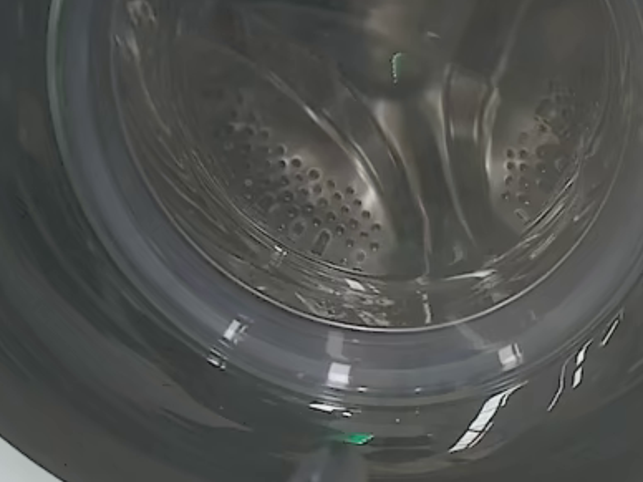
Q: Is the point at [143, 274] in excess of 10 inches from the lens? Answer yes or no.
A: yes
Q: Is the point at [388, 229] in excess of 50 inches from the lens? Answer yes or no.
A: no
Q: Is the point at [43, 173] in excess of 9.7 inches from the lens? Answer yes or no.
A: yes
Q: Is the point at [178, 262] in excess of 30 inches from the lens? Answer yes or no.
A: no
